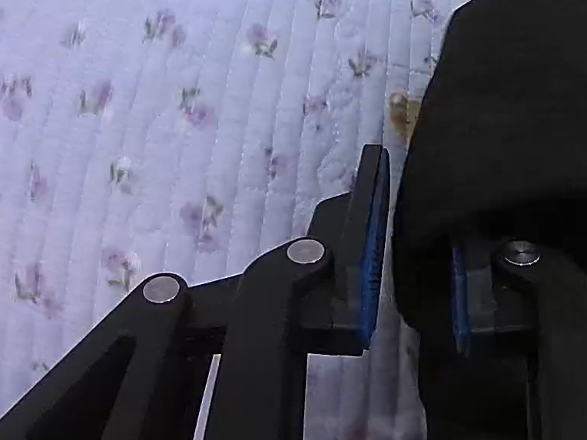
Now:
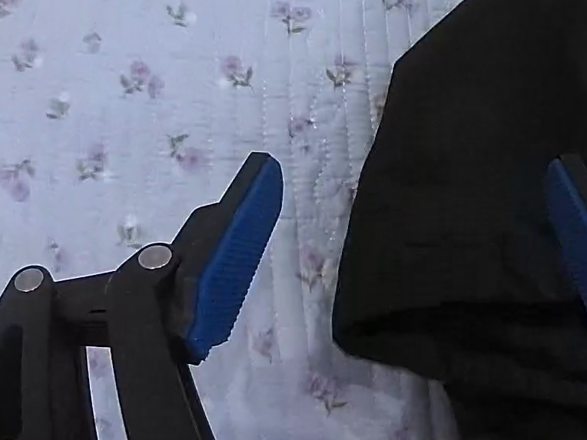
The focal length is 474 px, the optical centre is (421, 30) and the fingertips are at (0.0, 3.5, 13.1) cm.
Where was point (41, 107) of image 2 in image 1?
[55, 32]
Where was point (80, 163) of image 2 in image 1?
[83, 95]
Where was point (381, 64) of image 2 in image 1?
[401, 65]
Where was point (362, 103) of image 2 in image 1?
[377, 98]
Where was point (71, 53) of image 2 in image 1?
out of view
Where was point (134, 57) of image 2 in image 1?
[162, 6]
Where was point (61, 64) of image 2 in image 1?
out of view
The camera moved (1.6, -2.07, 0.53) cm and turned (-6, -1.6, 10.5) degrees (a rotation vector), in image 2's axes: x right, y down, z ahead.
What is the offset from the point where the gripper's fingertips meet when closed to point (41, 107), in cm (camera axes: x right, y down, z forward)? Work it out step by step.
Match in image 1: (55, 32)
Lens distortion: too large to triangulate
Depth ≈ 14.7 cm
Right of the camera ≈ -15.7 cm
Down from the camera ≈ 3.2 cm
Offset = (right, down, depth) − fingertips = (-15.7, 3.2, 14.7) − (0.0, 3.5, 13.1) = (-15.7, -0.3, 1.6) cm
Between the fingers? no
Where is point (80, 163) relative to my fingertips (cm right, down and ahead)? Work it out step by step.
Match in image 1: (83, 95)
Lens distortion: too large to triangulate
Depth ≈ 14.5 cm
Right of the camera ≈ -13.4 cm
Down from the camera ≈ 5.2 cm
Offset = (right, down, depth) − fingertips = (-13.4, 5.2, 14.5) − (0.0, 3.5, 13.1) = (-13.4, 1.7, 1.4) cm
Between the fingers? no
